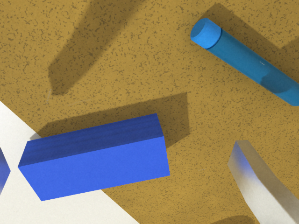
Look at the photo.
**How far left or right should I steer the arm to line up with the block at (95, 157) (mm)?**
13 millimeters to the left

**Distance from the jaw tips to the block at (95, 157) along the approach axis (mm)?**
14 millimeters

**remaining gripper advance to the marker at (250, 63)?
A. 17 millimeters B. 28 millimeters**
B

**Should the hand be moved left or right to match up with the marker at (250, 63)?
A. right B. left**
A

